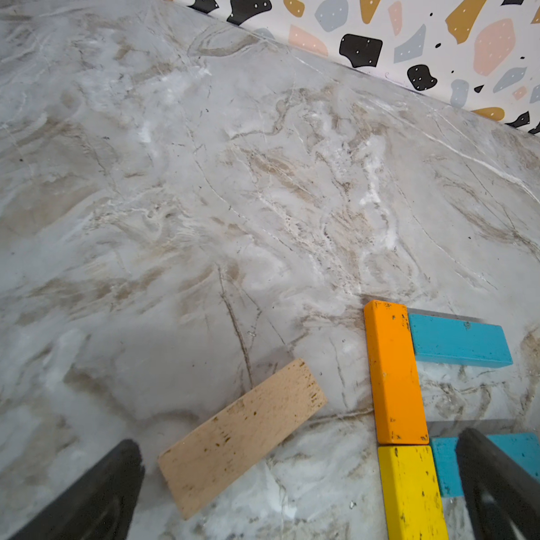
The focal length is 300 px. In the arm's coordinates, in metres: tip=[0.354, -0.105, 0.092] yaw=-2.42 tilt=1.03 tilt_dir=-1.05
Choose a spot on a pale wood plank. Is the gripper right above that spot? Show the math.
Pale wood plank: pixel (241, 436)
Where the gripper would land: (245, 458)
Offset right in the image ≈ -0.003 m
Offset up in the image ≈ 0.009 m
Image right, in the arm's axes = (cos(yaw), sin(yaw)) = (cos(-2.42), sin(-2.42)) = (-0.751, -0.661)
Image up, in the arm's axes = (-sin(yaw), cos(yaw)) = (0.661, -0.751)
Move = offset right · image right + offset up · image up = -0.003 · (-0.751, -0.661) + 0.009 · (0.661, -0.751) = (0.008, -0.005) m
Goal = tip + move = (0.354, -0.105) + (0.008, -0.005) = (0.362, -0.110) m
Distance to move = √(0.008² + (-0.005)²) = 0.009 m
Lined up (within 0.02 m)? 0.009 < 0.02, so yes
